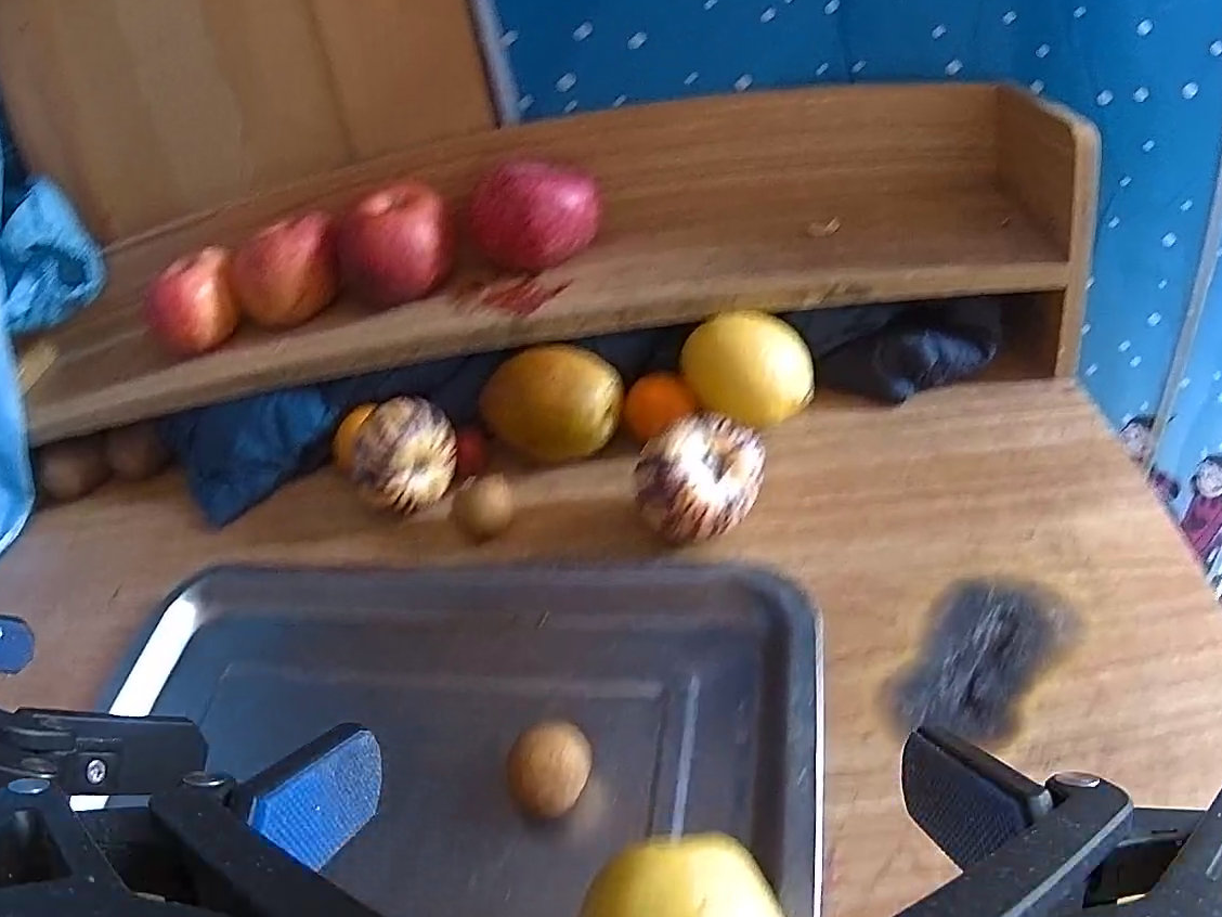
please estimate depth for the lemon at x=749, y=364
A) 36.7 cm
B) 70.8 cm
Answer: A
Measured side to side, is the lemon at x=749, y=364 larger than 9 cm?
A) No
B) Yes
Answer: A
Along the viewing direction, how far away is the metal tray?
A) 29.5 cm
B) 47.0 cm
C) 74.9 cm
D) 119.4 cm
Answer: A
